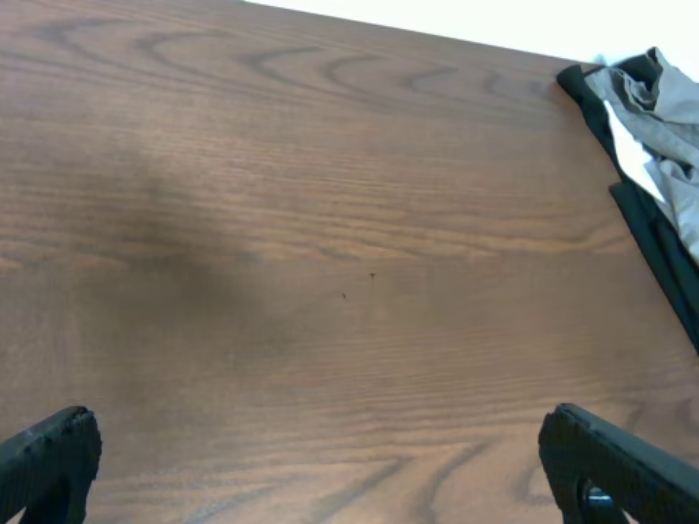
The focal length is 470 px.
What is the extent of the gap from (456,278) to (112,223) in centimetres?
32.6

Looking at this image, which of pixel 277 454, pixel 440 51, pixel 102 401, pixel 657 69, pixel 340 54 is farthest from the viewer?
pixel 657 69

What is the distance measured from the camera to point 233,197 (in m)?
0.433

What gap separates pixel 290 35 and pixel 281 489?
490 millimetres

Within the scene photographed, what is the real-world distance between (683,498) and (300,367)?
0.338 m

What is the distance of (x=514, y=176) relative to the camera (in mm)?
594

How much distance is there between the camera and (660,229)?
24.46 inches

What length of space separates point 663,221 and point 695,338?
0.495ft

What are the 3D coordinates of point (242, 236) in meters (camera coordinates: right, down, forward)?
(-0.096, -0.023, 0.419)

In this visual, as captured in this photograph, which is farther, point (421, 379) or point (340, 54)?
point (340, 54)

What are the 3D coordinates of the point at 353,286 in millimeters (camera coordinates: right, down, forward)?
(2, 22, 439)

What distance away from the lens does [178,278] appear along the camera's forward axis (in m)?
0.380

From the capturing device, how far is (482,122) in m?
0.619

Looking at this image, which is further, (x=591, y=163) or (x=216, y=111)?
(x=591, y=163)

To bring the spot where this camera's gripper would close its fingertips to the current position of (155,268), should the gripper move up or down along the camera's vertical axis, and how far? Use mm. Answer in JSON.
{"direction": "up", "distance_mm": 29}

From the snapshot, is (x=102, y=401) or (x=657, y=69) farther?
(x=657, y=69)

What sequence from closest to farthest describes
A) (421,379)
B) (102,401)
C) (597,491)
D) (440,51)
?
(597,491) < (102,401) < (421,379) < (440,51)

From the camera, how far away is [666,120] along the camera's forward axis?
0.669m

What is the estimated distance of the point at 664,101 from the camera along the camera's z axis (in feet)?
2.173

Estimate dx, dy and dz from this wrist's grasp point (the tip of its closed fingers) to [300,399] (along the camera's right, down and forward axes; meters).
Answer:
(-0.033, 0.075, 0.279)

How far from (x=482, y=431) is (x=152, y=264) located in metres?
0.317

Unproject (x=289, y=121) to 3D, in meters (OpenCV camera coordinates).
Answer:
(-0.065, -0.149, 0.500)

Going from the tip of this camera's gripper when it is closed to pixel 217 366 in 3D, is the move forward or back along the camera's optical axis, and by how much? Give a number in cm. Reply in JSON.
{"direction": "forward", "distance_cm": 26.6}

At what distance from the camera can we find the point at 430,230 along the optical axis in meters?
0.503

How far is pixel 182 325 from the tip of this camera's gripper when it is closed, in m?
0.297

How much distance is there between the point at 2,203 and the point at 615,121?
2.443 feet

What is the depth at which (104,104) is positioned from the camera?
1.398ft
